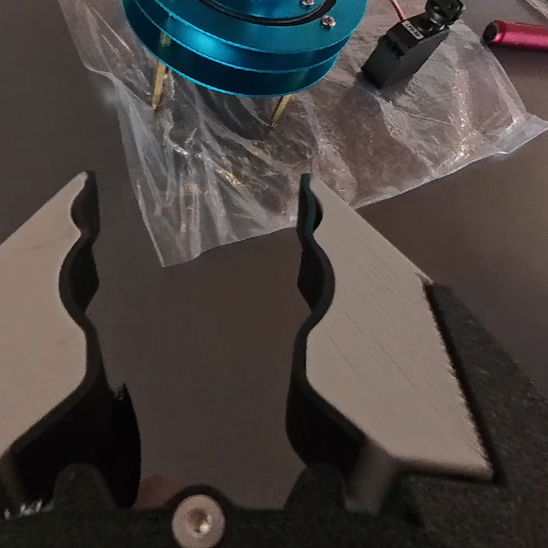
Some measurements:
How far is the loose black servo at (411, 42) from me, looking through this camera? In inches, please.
11.2 inches
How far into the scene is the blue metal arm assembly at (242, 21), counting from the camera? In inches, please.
7.4 inches
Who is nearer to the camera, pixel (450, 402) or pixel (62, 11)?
pixel (450, 402)
